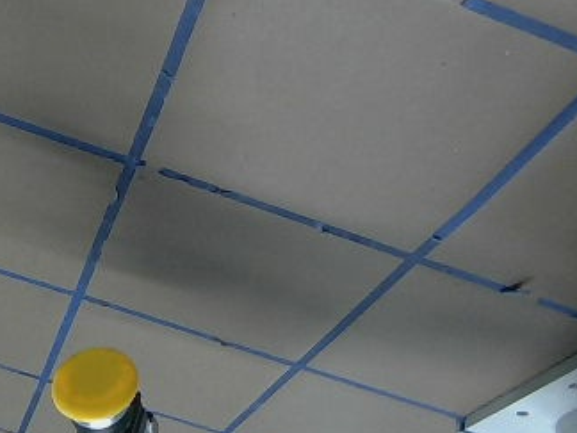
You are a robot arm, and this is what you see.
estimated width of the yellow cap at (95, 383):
0.06 meters
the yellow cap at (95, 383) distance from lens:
0.56 meters
